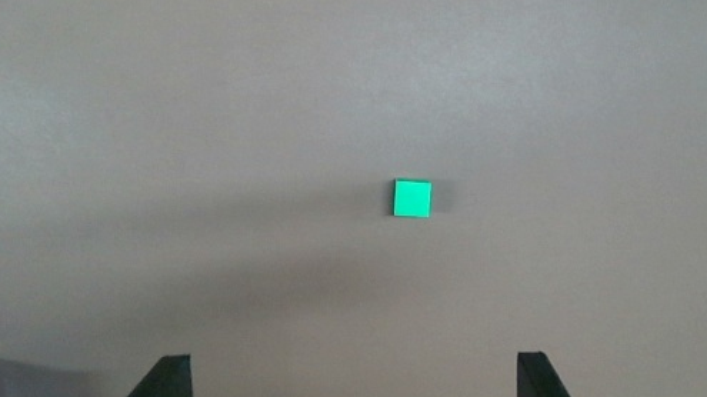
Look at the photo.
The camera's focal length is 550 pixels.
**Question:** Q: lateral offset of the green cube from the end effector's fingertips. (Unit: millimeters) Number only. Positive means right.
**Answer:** 35

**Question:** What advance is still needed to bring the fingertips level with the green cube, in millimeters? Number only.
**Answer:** 398

